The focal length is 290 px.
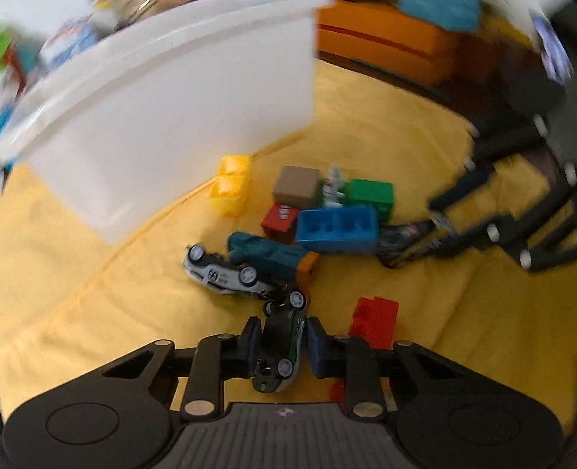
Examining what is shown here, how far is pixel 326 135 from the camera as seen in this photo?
259mm

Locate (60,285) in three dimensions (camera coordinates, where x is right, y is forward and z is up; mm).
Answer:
(-201, 188, -40)

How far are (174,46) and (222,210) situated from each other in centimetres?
12.5

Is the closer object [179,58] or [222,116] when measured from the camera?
[179,58]

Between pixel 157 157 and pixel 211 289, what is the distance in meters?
0.102

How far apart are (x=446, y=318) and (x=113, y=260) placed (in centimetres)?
24.7

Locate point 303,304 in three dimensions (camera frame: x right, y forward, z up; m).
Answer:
(0.007, 0.140, -0.035)

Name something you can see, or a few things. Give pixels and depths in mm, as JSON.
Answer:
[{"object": "white container", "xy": [168, 114], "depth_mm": 166}, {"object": "orange box", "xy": [386, 41], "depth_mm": 333}, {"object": "green brick", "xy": [373, 196], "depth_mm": 176}, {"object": "blue brick", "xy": [336, 230], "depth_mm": 170}, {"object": "red brick", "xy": [375, 320], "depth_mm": 137}, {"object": "brown block", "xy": [298, 187], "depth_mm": 192}]

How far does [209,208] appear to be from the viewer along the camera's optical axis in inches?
8.70

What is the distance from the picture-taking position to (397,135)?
0.252 meters

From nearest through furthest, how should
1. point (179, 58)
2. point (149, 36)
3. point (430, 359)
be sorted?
point (430, 359), point (149, 36), point (179, 58)

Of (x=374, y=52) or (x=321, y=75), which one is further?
(x=374, y=52)

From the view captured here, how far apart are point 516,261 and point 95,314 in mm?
276

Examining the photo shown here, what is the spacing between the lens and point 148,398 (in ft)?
0.187

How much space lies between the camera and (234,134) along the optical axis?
217mm

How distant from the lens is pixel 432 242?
0.170m

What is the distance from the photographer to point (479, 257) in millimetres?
173

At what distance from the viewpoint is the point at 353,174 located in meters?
0.228
